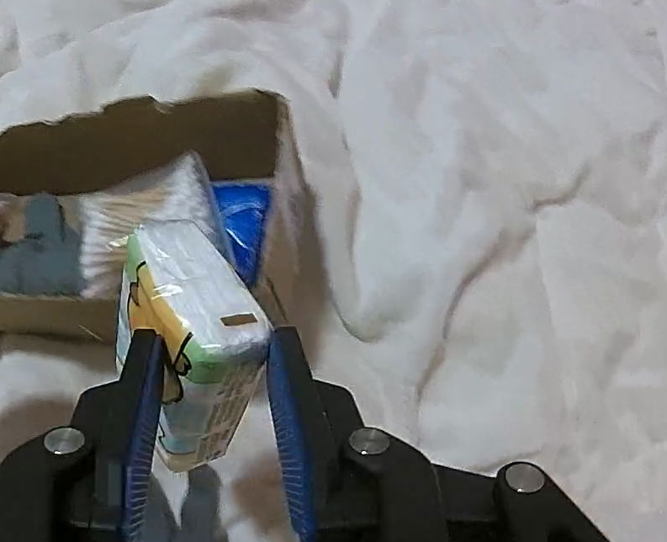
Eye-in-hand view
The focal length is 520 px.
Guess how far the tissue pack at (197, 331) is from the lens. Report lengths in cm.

11.3 cm

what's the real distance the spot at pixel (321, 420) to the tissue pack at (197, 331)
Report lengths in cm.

3.9 cm

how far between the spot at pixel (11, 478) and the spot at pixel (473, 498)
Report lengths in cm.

7.1 cm

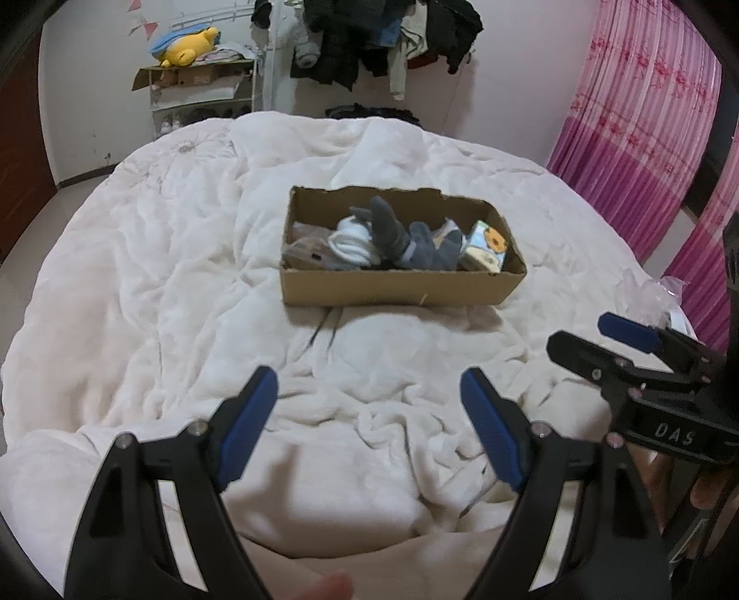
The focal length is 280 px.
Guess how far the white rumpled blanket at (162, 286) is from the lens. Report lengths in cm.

31.2 cm

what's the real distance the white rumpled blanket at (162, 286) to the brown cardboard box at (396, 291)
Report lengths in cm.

30.8 cm

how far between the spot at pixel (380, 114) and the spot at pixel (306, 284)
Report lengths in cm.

191.8 cm

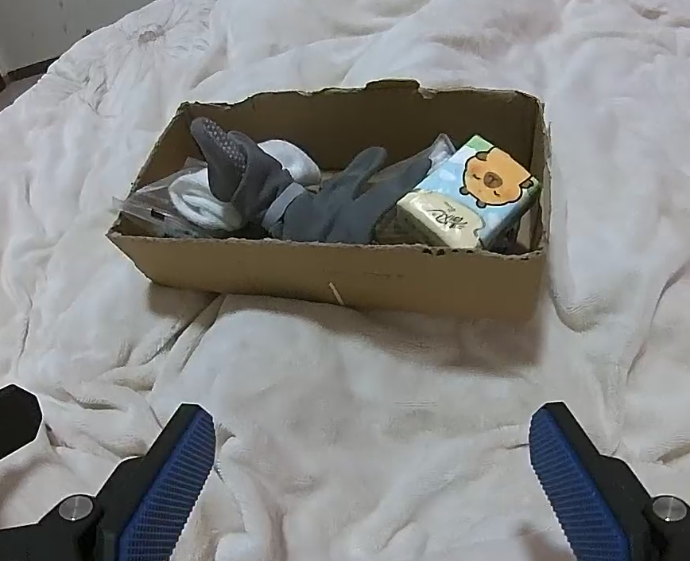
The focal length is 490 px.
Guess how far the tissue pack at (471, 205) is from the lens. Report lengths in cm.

23.6 cm

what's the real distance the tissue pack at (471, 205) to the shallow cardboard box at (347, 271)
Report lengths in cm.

7.2 cm

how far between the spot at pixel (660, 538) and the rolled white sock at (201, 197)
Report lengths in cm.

27.5 cm

